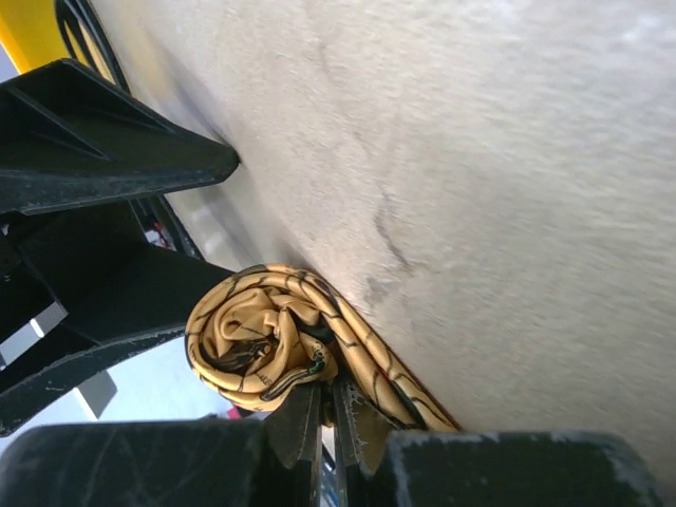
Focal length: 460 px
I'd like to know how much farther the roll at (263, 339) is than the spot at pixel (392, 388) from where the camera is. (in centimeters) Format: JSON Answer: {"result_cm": 2.8}
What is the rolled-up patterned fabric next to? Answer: The rolled-up fabric is next to the tips of the dark gripper fingers, on the pale surface.
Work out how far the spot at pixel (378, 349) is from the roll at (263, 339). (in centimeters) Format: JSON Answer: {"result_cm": 4.0}
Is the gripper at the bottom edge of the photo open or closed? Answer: Almost fully closed
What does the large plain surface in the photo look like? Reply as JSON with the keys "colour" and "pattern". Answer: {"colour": "beige", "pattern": "mottled"}
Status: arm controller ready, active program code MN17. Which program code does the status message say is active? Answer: The active program code is MN17.
